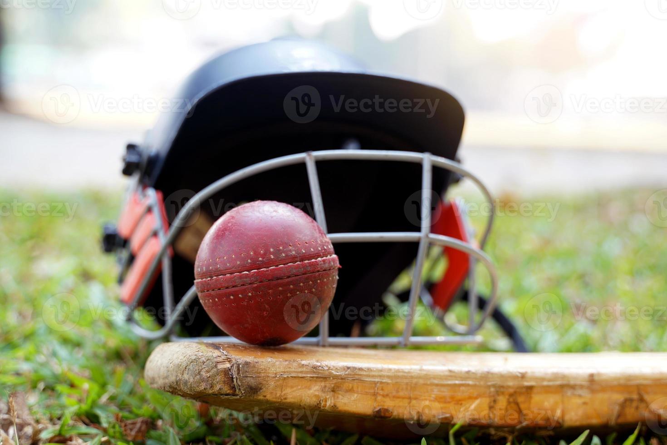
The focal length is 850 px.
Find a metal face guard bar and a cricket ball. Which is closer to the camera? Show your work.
Metal face guard bar: pixel (335, 237), depth ≈ 47.5 cm
Cricket ball: pixel (265, 273), depth ≈ 41.6 cm
Comparison: 41.6 < 47.5
Answer: cricket ball
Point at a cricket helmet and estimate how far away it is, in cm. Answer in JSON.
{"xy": [267, 159], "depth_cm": 57.0}
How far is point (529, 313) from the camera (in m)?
0.74
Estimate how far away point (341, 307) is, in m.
0.59
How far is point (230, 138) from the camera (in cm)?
54.4
